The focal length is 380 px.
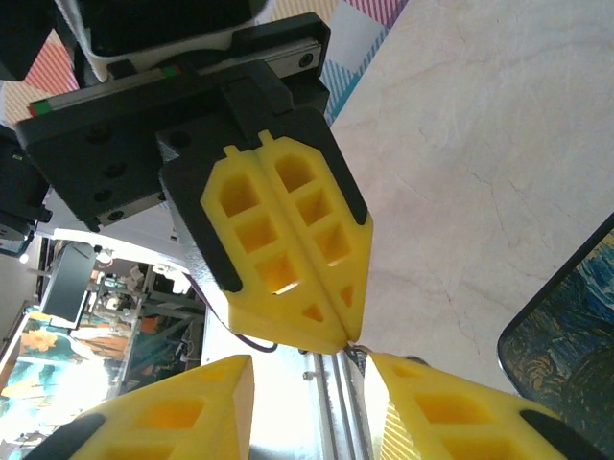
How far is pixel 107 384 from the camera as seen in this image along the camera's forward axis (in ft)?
12.08

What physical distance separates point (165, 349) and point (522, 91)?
3879 mm

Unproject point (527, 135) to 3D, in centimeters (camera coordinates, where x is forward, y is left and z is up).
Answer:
(29.6, -17.8, 7.6)

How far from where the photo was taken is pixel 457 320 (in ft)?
1.00

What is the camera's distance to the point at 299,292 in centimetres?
10.3

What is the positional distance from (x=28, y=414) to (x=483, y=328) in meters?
4.47

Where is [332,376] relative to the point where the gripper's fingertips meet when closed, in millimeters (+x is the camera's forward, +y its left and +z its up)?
(347, -33, -134)

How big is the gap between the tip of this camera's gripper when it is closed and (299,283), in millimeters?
24

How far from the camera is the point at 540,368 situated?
155mm

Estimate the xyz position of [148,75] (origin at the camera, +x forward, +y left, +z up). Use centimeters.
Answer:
(10.6, 4.4, 4.4)

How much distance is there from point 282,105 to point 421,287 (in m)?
0.28

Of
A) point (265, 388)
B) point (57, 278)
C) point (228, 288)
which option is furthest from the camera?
point (57, 278)

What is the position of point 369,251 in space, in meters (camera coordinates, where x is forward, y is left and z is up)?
(0.113, -0.020, -0.006)

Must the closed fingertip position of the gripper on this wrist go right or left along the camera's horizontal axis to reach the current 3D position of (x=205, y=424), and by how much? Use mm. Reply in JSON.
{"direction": "left", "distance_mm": 17}

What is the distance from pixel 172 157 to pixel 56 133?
0.091 feet

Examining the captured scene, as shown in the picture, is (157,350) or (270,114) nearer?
(270,114)

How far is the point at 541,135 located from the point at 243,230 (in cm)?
27.8

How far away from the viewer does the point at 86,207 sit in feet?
0.39

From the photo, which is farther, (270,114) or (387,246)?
(387,246)

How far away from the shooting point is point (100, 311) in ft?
11.55

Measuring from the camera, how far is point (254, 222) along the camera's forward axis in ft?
0.34

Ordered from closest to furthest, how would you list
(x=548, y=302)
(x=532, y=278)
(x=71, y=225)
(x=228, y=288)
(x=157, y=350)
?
(x=228, y=288), (x=548, y=302), (x=532, y=278), (x=71, y=225), (x=157, y=350)

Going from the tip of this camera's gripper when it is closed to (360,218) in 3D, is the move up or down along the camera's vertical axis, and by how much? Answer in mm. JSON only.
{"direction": "up", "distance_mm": 39}

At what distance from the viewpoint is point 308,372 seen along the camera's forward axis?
0.48 metres

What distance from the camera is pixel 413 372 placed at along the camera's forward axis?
0.256 feet

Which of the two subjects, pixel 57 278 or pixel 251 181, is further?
pixel 57 278

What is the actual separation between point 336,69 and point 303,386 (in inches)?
20.54
